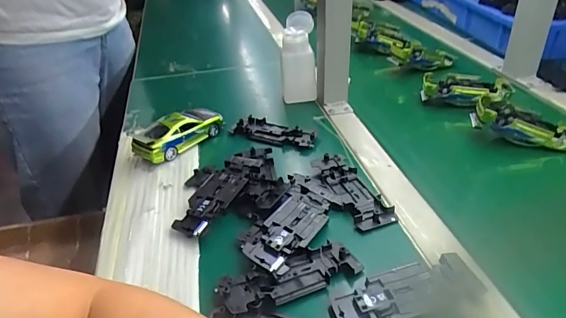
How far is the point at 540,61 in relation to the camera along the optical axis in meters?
0.731

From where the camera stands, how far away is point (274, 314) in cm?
34.2

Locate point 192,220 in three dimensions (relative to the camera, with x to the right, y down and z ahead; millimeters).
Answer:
(-92, 62, 431)

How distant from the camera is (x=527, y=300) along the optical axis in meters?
0.738

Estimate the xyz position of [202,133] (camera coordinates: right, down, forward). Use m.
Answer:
(-0.109, -0.034, 0.578)

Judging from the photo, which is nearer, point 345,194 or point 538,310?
point 345,194

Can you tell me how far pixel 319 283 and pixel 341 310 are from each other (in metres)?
0.035

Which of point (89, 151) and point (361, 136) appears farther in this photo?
point (89, 151)

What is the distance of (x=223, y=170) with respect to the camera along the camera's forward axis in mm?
493

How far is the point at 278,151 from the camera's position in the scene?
56.4 centimetres

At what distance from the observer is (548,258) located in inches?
27.02

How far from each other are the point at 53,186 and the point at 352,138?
2.005 ft

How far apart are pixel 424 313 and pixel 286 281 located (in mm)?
117

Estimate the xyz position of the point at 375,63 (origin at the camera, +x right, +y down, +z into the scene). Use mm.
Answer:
(194, -200, 875)

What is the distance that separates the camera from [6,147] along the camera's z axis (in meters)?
0.807

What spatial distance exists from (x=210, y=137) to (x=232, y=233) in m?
0.202

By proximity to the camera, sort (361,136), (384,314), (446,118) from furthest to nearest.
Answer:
(446,118)
(361,136)
(384,314)

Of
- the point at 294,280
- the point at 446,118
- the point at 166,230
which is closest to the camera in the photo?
the point at 294,280

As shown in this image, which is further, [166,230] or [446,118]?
[446,118]

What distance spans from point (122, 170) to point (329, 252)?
300 millimetres

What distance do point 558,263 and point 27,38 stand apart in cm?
96.9

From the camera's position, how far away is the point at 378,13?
1.110 meters

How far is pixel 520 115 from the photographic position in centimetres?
54.7
